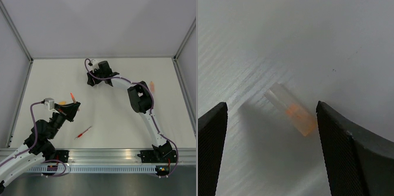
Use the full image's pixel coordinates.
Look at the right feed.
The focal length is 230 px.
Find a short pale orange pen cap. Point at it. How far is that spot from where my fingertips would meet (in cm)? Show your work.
Where the fingertips would meet: at (271, 109), depth ≈ 14.9 cm
Short pale orange pen cap: at (292, 110), depth ≈ 15.7 cm
Ahead = object depth - fingertip depth = 15.7 - 14.9 = 0.8 cm
Right of the fingertips ≈ 1.4 cm
Down from the fingertips ≈ 0.1 cm
Straight-line distance = sqrt(ahead^2 + right^2 + down^2) = sqrt(0.8^2 + 1.4^2 + 0.1^2) = 1.6 cm
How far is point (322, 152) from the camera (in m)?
0.149
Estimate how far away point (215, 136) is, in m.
0.120
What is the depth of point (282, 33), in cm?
16.4
